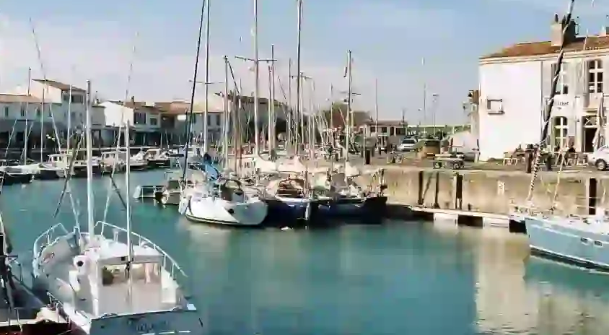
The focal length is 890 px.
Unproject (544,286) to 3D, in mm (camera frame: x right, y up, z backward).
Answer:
(7500, -3734, -27877)

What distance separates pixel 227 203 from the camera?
138 ft

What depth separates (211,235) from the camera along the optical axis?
1567 inches

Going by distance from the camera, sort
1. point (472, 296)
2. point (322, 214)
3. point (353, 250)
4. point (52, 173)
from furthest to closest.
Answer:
point (52, 173)
point (322, 214)
point (353, 250)
point (472, 296)

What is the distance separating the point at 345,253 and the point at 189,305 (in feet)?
57.4

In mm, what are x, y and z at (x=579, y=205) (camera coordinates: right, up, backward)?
(12037, -1661, -39103)

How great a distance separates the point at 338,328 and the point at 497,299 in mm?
6140

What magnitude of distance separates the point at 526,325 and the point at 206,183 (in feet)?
87.8

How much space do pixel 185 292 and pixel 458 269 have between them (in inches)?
407

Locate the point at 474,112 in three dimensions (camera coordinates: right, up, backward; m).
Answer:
(12.53, 4.02, -65.66)

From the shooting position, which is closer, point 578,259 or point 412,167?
point 578,259

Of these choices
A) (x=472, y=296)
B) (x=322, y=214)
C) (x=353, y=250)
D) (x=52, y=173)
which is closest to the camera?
(x=472, y=296)

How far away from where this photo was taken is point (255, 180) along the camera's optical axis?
4953 cm

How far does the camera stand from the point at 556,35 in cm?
5051

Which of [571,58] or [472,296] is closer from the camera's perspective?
[472,296]

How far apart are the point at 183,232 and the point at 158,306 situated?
22.9 m

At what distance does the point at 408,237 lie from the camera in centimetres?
3945

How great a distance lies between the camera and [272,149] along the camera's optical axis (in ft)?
180

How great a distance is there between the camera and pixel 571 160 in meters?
44.8

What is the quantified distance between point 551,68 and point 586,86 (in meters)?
2.48

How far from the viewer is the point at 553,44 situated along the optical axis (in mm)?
50450

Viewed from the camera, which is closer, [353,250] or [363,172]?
[353,250]

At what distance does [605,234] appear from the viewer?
1162 inches
